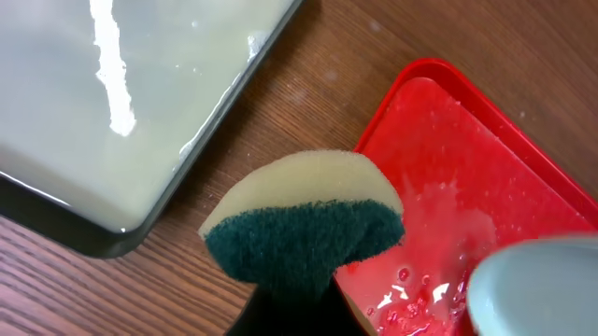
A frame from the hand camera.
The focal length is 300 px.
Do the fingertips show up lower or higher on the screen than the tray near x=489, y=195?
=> lower
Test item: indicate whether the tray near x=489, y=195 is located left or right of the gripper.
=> right
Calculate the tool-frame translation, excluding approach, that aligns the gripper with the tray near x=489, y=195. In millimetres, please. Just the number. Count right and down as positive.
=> 200, 92
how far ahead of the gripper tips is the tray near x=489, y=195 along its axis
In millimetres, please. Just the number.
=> 202
